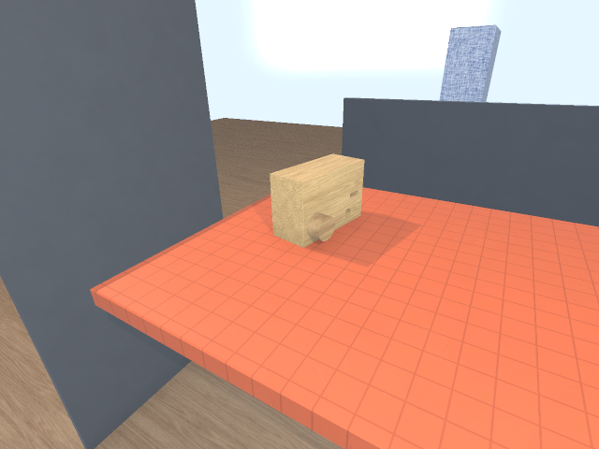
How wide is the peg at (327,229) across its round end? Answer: 1.6 inches
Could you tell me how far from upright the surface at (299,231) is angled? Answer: 0 degrees
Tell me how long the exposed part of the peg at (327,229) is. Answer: 1.0 inches
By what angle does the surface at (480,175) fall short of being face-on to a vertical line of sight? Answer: 90 degrees
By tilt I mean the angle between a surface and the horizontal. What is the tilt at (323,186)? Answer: 90 degrees
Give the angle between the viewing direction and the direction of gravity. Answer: 64 degrees
